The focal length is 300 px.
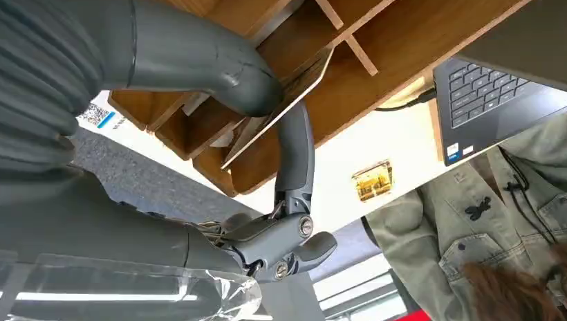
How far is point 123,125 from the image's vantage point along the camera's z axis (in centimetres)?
25.9

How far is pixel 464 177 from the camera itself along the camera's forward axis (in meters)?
0.695

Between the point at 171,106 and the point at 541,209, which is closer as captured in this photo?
the point at 171,106

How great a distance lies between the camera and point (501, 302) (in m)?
0.587

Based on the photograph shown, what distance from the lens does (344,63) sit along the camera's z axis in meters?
0.158

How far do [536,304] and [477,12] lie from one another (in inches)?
26.94

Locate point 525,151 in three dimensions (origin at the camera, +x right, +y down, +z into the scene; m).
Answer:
(0.588, -0.021, 0.722)

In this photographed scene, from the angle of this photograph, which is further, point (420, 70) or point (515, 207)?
point (515, 207)

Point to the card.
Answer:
[279, 108]

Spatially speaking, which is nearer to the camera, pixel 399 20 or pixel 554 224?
pixel 399 20

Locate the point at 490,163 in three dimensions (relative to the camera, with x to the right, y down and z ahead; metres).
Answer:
(0.494, 0.007, 0.709)

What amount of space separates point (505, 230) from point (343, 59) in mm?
680

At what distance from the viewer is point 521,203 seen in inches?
25.75

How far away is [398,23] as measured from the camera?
0.473 ft

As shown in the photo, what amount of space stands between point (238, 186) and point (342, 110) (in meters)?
0.075

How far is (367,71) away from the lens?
0.480 ft

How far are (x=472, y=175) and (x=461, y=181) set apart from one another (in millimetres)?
27

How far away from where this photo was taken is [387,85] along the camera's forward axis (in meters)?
0.137
